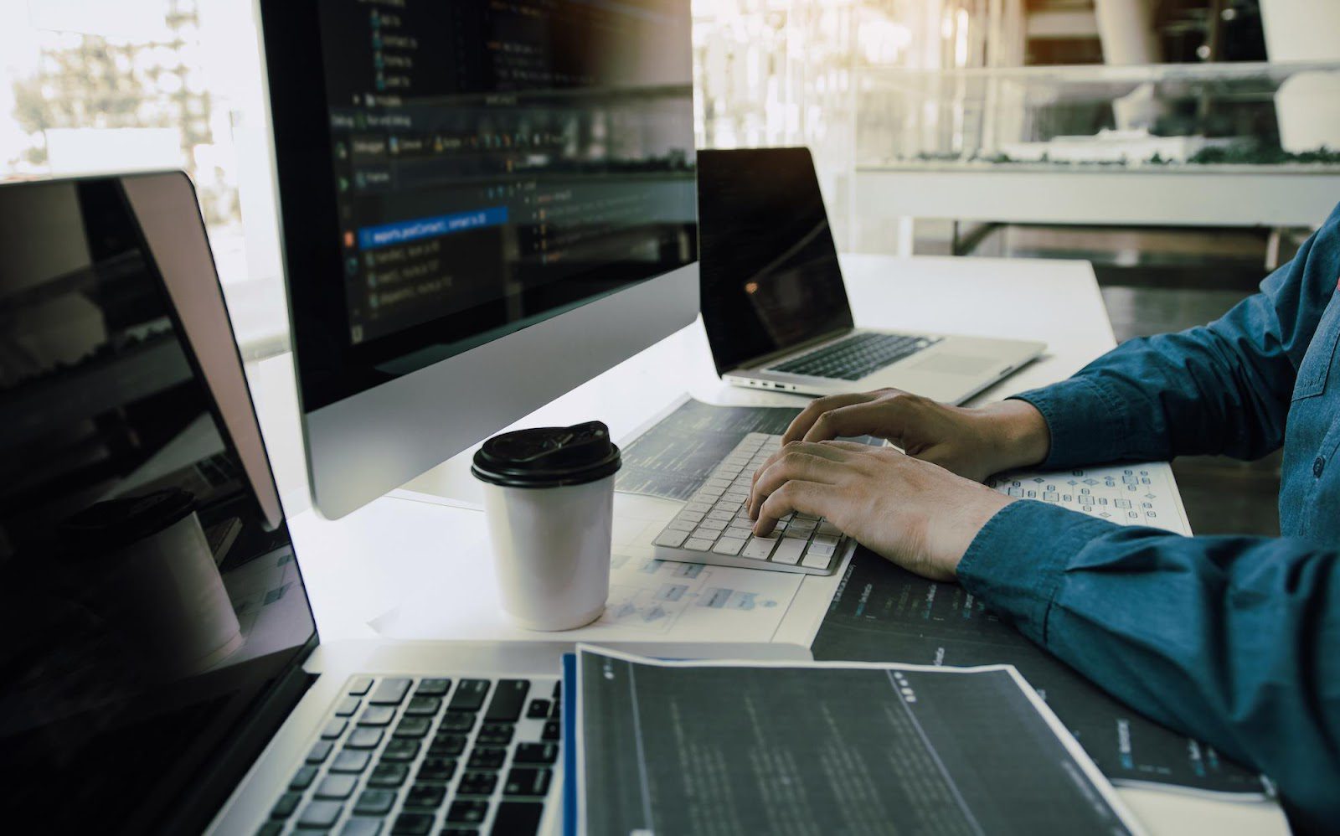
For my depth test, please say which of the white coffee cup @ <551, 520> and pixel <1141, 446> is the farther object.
pixel <1141, 446>
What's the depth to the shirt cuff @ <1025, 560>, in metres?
approximately 0.745 metres
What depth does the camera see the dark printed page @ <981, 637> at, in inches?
approximately 29.0 inches
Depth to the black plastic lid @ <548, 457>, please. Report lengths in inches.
approximately 27.5 inches
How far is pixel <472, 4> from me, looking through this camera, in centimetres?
approximately 77.7 centimetres
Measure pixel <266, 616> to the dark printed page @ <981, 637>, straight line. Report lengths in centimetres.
approximately 39.4 centimetres
